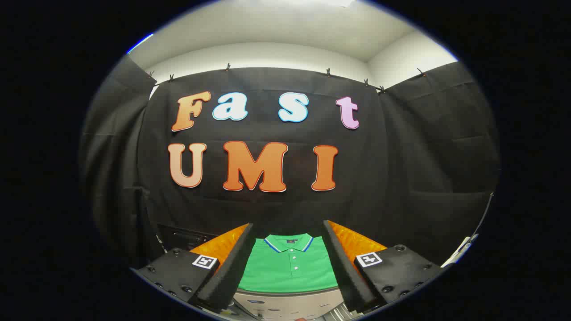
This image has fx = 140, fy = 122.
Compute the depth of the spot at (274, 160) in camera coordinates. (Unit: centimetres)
84.4 centimetres.

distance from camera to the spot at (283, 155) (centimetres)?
85.5 centimetres.

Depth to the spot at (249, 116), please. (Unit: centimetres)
83.5 centimetres.

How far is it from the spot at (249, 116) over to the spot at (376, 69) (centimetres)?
166.3 centimetres.

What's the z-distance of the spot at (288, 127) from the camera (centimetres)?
86.9 centimetres.

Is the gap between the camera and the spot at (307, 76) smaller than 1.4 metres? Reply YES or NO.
YES.

